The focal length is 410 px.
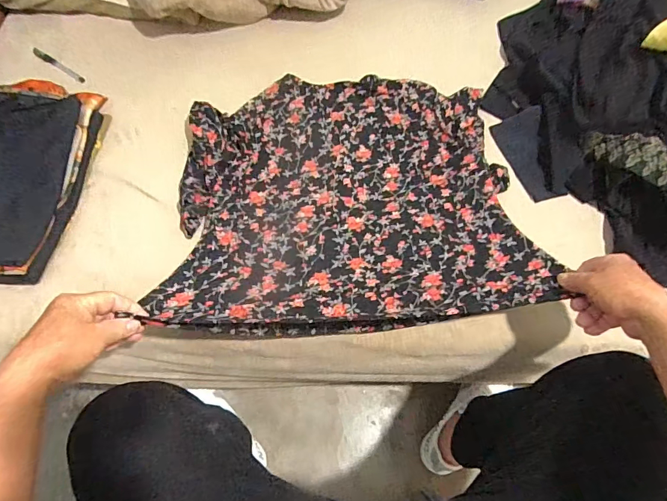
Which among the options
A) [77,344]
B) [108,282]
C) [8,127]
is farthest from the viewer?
[8,127]

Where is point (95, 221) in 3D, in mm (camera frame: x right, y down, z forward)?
(-374, -46, 661)

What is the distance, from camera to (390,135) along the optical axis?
2.425ft

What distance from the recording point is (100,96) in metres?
0.742

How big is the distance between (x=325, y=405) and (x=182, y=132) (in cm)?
61.0

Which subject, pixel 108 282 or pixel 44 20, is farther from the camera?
pixel 44 20

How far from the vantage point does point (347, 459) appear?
0.837 m

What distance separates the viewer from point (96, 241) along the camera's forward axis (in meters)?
0.647

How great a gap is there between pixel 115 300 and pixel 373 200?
39.7 centimetres

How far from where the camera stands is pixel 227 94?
0.800 meters

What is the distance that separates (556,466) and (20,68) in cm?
107.9

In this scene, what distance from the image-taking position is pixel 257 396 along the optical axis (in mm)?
874

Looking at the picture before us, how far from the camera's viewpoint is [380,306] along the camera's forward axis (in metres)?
0.533

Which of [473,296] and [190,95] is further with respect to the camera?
[190,95]

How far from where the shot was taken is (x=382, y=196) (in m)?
0.679

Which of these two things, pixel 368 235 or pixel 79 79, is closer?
pixel 368 235

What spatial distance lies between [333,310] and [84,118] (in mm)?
529

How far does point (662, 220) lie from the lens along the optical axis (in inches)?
24.46

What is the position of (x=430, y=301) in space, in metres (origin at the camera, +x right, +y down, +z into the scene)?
(0.127, 0.067, 0.532)

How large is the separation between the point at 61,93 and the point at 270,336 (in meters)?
0.584

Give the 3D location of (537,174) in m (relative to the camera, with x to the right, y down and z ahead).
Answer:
(0.357, -0.131, 0.705)

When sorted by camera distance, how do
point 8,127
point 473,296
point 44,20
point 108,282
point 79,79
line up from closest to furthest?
point 473,296
point 108,282
point 8,127
point 79,79
point 44,20

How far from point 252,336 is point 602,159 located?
1.998 ft
